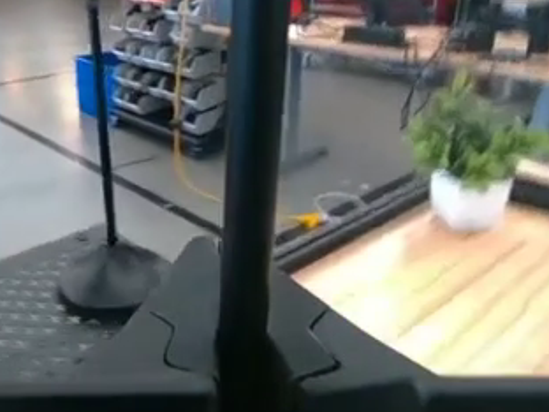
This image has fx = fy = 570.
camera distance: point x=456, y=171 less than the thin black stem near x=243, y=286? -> nope
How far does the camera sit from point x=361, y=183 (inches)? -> 122.8 inches
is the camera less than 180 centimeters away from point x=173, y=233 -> nope
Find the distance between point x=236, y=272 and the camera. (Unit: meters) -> 0.071 meters
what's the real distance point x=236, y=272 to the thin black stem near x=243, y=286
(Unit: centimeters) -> 0.2 centimeters
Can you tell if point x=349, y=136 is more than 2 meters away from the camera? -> yep
